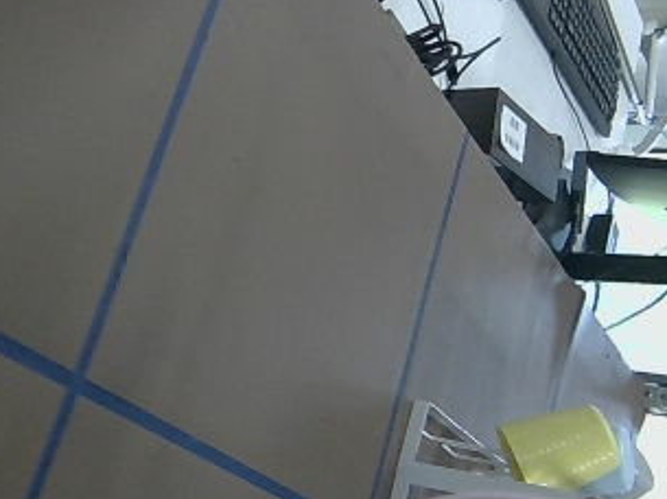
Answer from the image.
In camera coordinates, pixel 77,121 has a depth of 22 in.
Of pixel 423,230 and pixel 287,211, the more distant from the viewpoint is pixel 423,230.
Measured point to point, pixel 423,230 and pixel 348,233 are 5 in apart.
From the viewpoint of this photo, pixel 348,233 is 33 in away.
From the camera's viewpoint, the closer of pixel 307,167 and pixel 22,110 is pixel 22,110.
The straight-line distance between pixel 22,110 and pixel 291,7 is 11 in.
From where the picture was taken, pixel 291,7 is about 29 in away.
